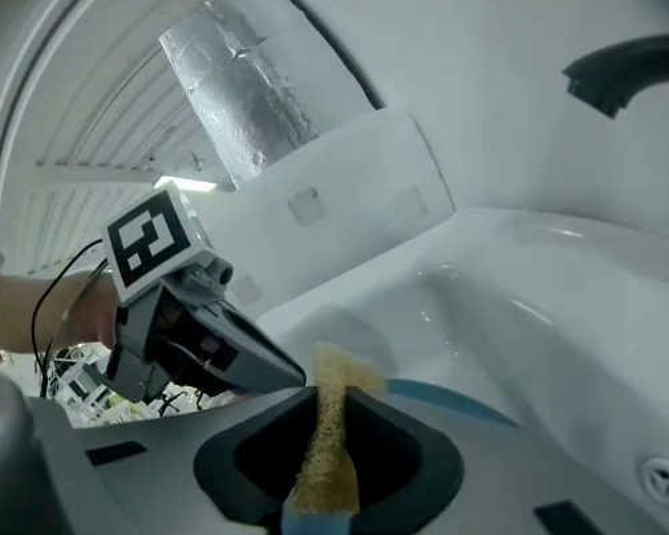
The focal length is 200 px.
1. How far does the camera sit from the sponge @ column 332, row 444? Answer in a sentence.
The photo places the sponge @ column 332, row 444 at a depth of 83 mm.
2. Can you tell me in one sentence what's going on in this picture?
A gripper holds a yellowish sponge beside a glossy white basin, while a hand holds another gripper-like device with a black-and-white marker on it.
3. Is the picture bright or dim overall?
Fairly bright, slightly hazy
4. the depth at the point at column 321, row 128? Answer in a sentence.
Relative to the camera, the point at column 321, row 128 sits at a depth of 395 mm.
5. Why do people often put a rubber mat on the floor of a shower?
To prevent slipping
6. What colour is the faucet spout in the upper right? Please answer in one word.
Black
